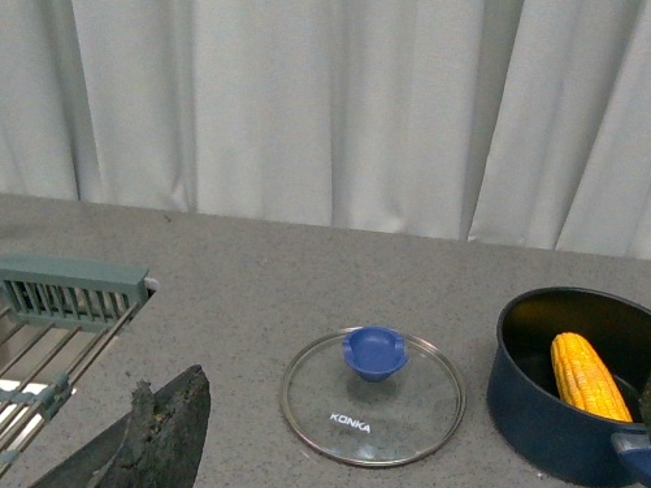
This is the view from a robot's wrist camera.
(1) how far left or right do the fingers have to go to be in line with the corn
Solution: 16.5 cm right
(2) In the eye-in-hand camera, how far vertically is the lid near <372, 396> from the gripper's approach line?
Solution: 25.6 cm down
(3) Is the pot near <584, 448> rightward of where the gripper currently is?
Solution: yes
(4) how far do I still have to push forward to be even with the corn
Solution: 25.0 cm
(5) need to line the fingers up with the lid near <372, 396>, which way, left or right?
Solution: left
